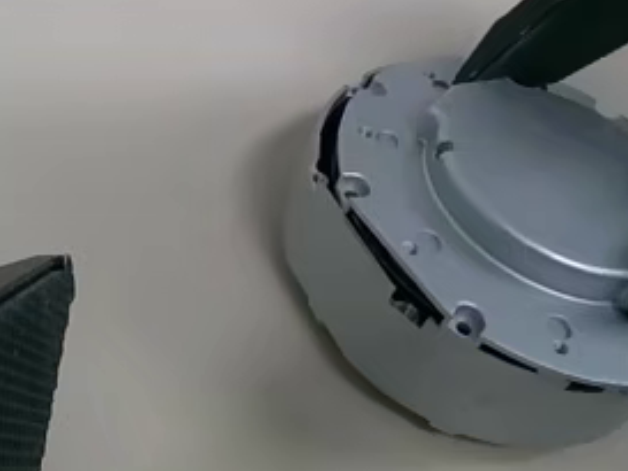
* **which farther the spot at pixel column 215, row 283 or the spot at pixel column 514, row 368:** the spot at pixel column 215, row 283
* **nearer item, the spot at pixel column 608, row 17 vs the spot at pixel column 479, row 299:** the spot at pixel column 479, row 299
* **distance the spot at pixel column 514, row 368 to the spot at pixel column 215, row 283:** 63 mm
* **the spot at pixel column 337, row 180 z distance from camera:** 172 mm
